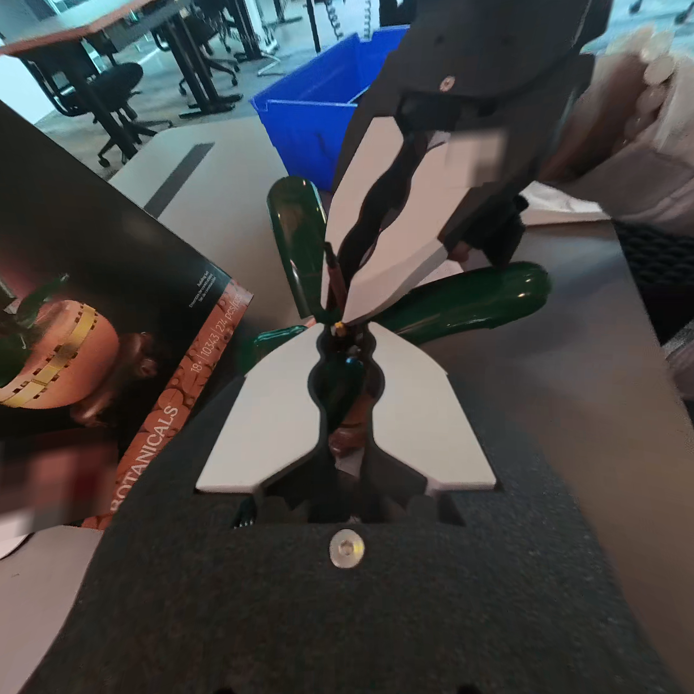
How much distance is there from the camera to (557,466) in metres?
0.18

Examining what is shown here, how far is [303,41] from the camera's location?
10.668 ft

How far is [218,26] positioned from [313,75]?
3.67 meters

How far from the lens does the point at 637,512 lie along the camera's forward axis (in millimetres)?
164

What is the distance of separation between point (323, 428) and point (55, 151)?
0.24 meters

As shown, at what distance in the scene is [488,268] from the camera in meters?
0.14

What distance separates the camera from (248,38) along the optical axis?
3049 mm

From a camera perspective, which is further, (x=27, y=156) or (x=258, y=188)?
(x=258, y=188)

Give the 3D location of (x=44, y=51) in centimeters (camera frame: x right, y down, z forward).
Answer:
(-171.4, -167.3, 164.9)

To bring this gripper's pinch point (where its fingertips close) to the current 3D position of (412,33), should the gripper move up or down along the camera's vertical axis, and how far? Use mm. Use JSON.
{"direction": "up", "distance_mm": 129}

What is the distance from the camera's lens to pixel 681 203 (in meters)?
0.18

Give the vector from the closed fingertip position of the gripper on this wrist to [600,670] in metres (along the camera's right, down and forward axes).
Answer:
(0.033, 0.051, -0.106)

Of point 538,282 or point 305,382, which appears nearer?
point 305,382

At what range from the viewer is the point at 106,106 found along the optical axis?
200.3 centimetres

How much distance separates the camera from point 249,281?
328 mm

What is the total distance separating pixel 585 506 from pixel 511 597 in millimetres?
178

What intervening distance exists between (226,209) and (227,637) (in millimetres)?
473

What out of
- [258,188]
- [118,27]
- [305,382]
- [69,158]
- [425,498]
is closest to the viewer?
[425,498]

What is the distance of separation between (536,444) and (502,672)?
7.28 inches

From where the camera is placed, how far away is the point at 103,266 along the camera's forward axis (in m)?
0.18

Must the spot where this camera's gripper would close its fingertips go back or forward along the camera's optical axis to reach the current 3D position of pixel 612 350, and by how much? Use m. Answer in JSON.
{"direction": "forward", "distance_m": 0.068}

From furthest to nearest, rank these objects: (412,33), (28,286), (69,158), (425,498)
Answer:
(69,158) → (28,286) → (412,33) → (425,498)

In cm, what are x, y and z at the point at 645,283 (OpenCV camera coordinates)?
(28.3, -6.1, 27.6)

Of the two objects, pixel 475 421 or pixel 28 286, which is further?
pixel 28 286

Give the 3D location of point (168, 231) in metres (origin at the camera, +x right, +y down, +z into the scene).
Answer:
(-0.133, -0.087, 0.218)

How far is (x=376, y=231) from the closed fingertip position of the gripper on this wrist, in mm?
50

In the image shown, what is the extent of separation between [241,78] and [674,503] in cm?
420.6
